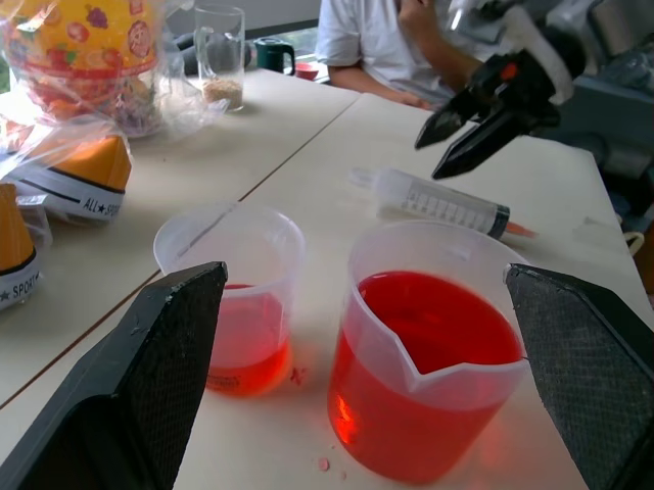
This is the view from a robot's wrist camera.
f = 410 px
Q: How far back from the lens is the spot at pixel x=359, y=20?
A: 967 mm
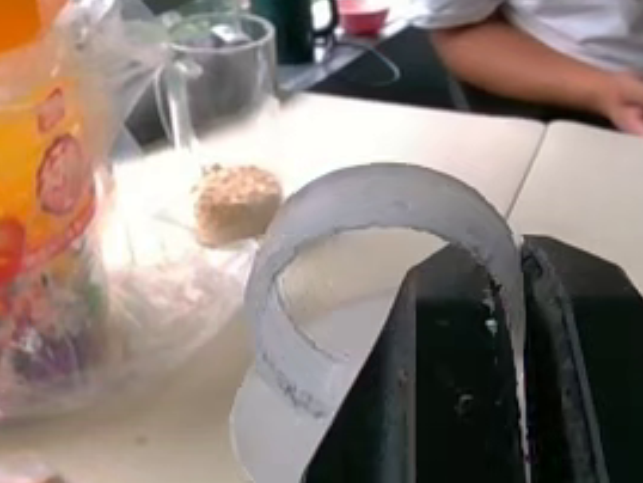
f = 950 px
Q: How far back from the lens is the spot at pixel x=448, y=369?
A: 71 mm
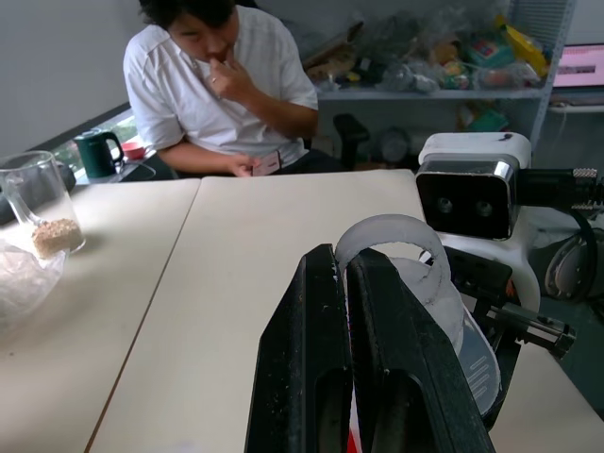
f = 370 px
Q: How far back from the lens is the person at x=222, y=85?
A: 878 mm
